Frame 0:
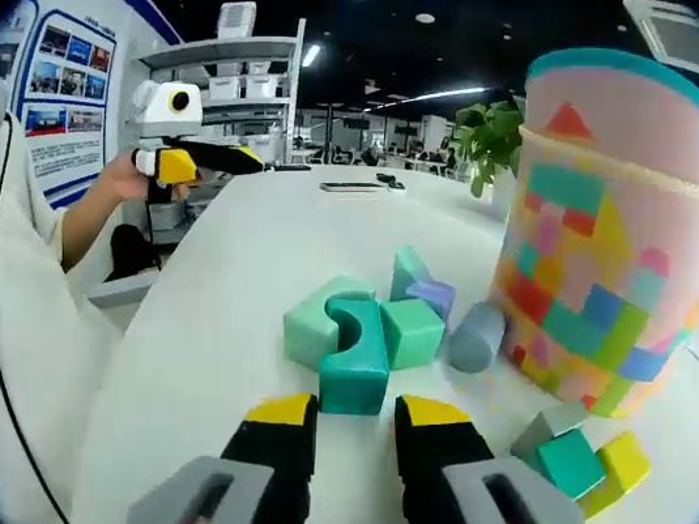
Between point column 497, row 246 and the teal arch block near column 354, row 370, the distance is 36 centimetres.
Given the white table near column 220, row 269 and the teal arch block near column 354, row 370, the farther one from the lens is the white table.
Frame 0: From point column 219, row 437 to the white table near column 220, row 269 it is 18 centimetres.
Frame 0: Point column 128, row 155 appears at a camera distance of 22 centimetres.
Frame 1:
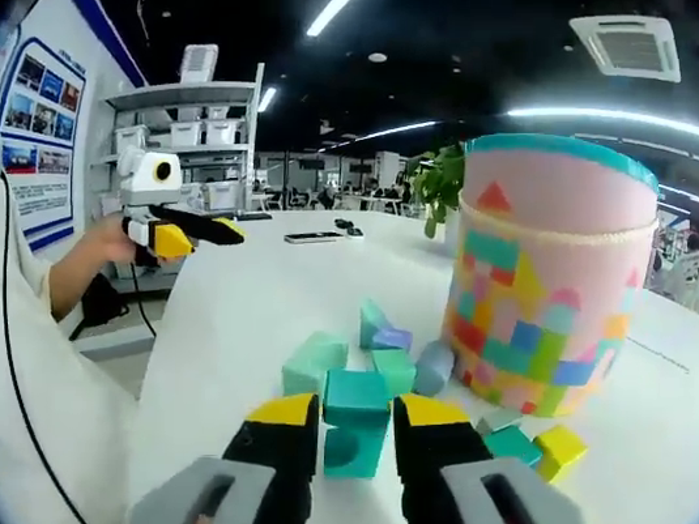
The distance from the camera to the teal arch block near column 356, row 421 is 11 centimetres.
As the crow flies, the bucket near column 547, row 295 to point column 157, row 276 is 267 centimetres.
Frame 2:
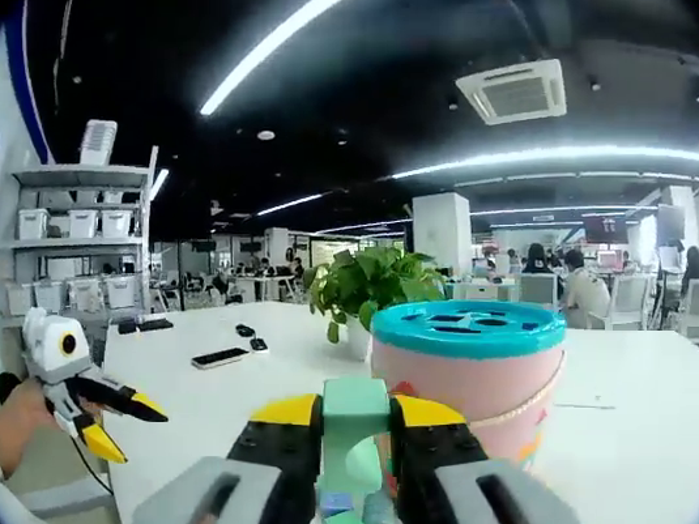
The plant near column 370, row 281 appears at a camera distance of 62 centimetres.
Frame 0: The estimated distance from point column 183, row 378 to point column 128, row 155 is 27 centimetres.
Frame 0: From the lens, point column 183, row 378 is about 12 centimetres away.
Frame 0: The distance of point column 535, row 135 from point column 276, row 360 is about 21 centimetres.
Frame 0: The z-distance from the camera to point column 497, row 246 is 38 centimetres.
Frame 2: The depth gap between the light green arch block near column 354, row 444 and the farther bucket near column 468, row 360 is 6 centimetres.
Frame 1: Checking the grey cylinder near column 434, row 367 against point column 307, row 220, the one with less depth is the grey cylinder near column 434, row 367.
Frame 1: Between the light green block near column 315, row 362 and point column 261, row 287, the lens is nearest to the light green block near column 315, row 362.
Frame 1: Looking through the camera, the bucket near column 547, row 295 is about 14 centimetres away.
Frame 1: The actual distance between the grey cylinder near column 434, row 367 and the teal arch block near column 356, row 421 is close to 10 centimetres.
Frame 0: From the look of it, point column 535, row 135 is 13 centimetres from the camera.
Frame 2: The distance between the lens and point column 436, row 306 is 32 centimetres.
